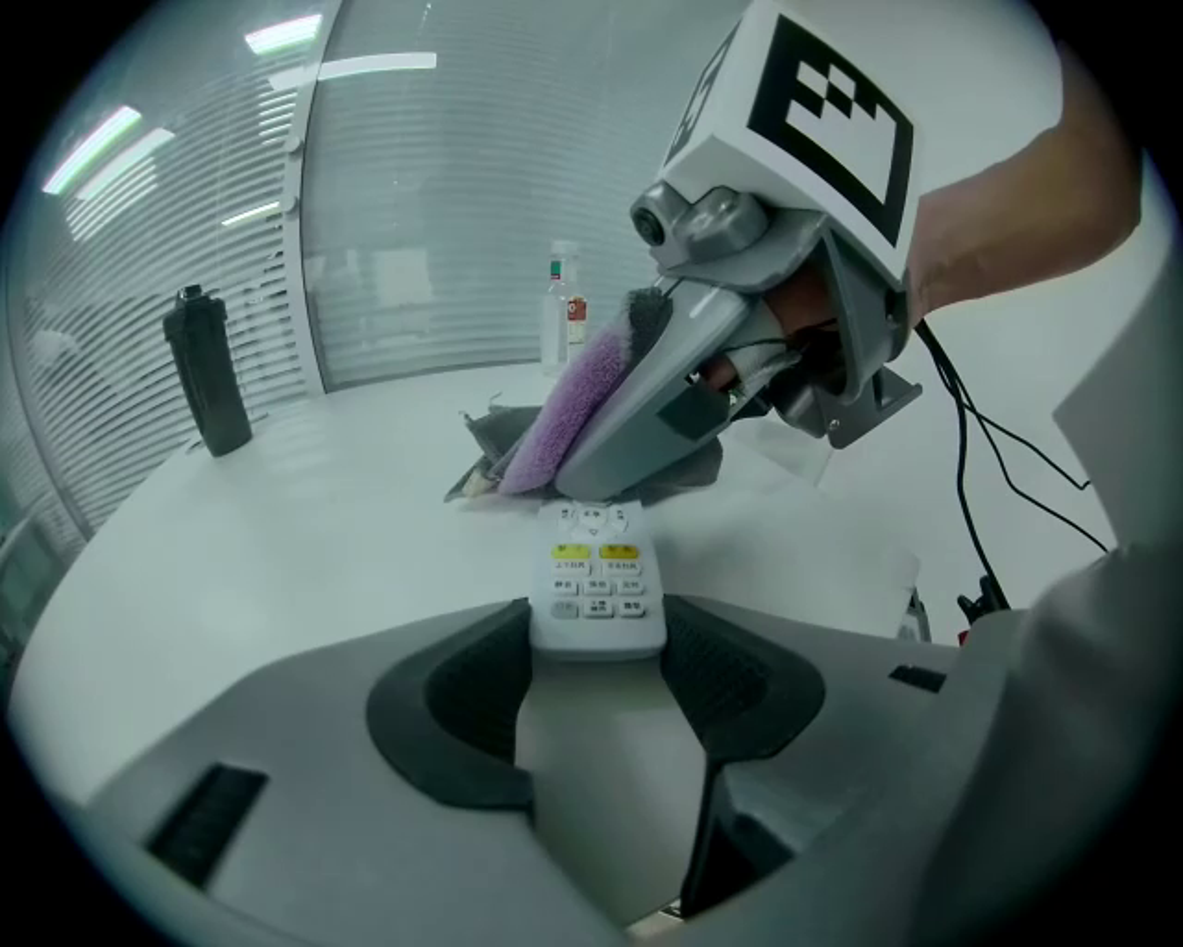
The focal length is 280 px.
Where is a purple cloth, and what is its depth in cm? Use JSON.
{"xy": [594, 376], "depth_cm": 9.8}
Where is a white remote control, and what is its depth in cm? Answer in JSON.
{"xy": [597, 583], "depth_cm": 9.4}
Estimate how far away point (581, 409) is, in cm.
10.0
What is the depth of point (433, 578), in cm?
11.3
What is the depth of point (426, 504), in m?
0.155
